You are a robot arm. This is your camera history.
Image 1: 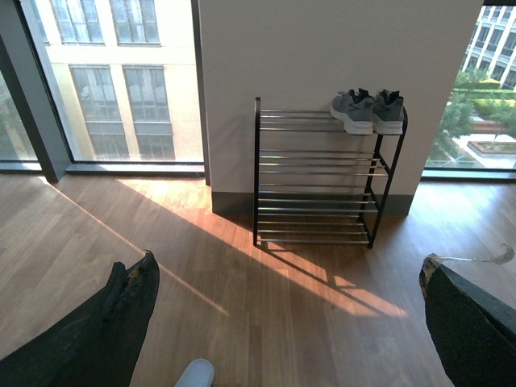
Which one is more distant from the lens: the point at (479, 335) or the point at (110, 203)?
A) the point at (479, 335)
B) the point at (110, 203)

B

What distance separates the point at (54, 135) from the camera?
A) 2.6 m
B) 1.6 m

B

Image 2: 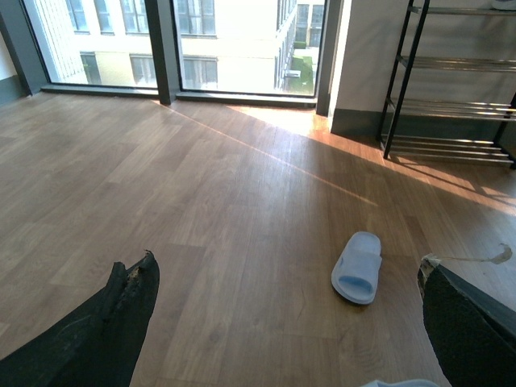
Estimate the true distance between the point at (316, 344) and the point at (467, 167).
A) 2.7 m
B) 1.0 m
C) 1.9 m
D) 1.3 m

B

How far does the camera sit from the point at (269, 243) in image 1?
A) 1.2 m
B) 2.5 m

A

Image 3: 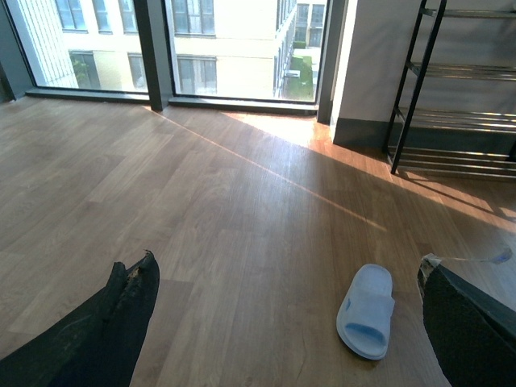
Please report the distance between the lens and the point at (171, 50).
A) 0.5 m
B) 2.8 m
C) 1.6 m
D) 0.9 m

C

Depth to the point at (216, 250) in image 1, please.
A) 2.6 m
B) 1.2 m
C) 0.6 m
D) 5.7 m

B

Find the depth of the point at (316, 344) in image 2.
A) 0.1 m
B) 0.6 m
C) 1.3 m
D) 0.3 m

B

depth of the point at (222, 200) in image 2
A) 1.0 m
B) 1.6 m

A

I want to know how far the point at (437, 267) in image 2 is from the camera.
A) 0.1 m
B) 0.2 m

A

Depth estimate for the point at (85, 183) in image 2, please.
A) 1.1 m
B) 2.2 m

A

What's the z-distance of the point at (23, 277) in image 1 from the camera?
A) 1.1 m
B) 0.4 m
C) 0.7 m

A

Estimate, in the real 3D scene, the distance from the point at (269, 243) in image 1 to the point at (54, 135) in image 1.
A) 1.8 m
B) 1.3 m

B

